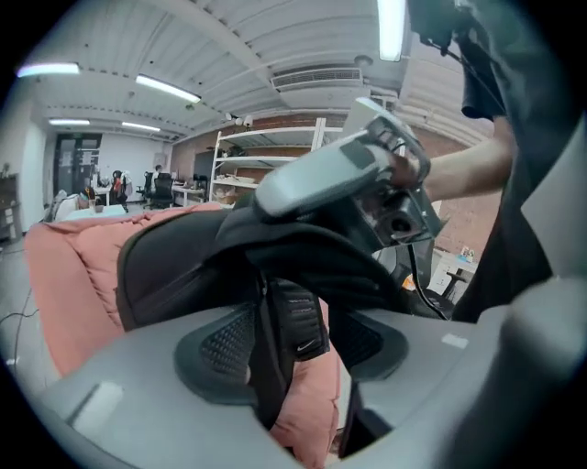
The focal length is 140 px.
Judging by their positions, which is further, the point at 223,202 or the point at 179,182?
the point at 179,182

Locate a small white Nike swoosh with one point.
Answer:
(304, 346)

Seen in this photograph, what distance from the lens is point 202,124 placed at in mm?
3179

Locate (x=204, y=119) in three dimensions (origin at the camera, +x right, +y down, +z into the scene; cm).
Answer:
(-254.5, -335.8, 294.5)

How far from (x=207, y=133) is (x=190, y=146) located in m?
1.009

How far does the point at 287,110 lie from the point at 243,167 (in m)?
1.458

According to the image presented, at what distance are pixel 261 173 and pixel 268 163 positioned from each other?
1.764 ft

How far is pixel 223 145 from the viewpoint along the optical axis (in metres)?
2.367

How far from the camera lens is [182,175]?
3.895 meters

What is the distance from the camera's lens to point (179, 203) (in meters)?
4.088

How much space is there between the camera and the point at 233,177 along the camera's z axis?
2.220m

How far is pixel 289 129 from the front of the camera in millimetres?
1616

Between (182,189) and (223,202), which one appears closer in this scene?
(223,202)

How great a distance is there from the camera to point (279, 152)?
93.56 inches

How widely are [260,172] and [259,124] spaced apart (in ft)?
3.730

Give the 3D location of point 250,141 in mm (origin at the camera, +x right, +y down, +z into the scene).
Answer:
(-762, -1712, 2218)

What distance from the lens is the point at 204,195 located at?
3147 millimetres

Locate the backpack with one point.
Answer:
(170, 267)
